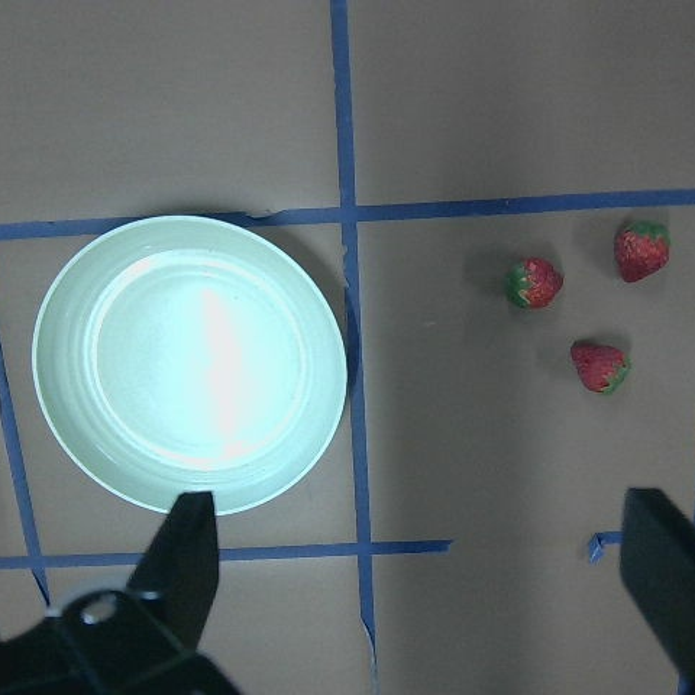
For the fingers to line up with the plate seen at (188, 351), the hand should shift 135 mm left.
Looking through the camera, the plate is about 440 mm away.
